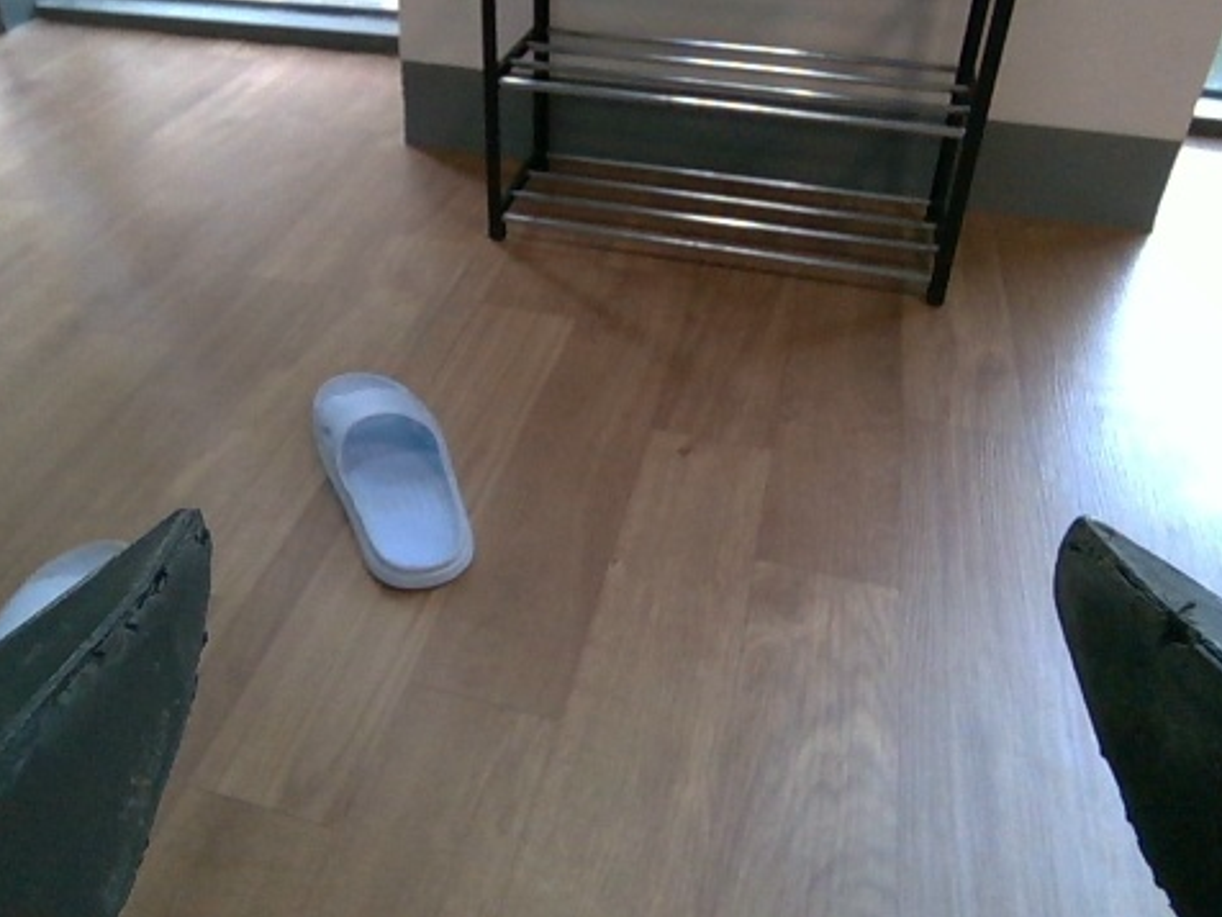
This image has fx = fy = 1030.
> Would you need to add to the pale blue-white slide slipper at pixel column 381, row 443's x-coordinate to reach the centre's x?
yes
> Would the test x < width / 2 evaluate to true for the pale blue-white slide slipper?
yes
